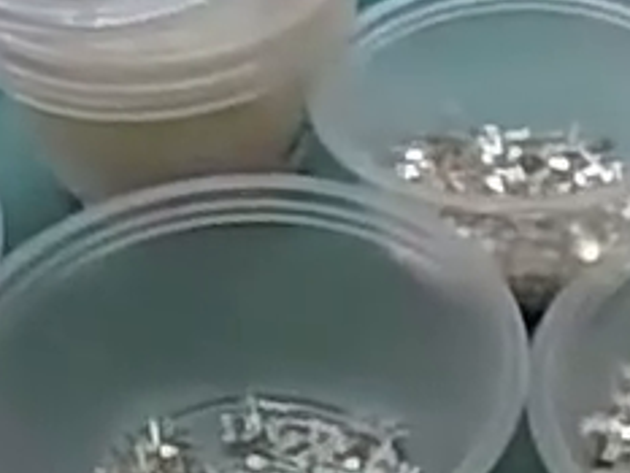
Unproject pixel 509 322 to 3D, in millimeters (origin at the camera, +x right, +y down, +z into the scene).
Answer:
(44, 20, 395)

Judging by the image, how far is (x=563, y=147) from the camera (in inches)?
20.77

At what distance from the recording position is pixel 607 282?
40.9 cm

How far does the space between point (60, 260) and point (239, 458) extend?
0.072m

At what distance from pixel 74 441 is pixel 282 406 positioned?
5.7 centimetres

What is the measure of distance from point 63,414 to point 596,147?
0.186m

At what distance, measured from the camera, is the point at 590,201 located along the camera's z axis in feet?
1.661

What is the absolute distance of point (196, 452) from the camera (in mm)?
456

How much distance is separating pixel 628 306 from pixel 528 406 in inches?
1.75

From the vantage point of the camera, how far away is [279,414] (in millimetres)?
459

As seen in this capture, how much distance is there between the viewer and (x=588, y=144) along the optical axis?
52.7 centimetres

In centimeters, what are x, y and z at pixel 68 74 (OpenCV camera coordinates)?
(-7.0, -4.6, 48.7)

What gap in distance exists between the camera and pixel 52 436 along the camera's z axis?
44.1cm

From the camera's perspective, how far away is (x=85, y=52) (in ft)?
1.592

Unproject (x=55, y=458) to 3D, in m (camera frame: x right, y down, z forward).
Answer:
(-0.066, 0.056, 0.435)

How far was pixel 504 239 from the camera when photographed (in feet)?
1.621
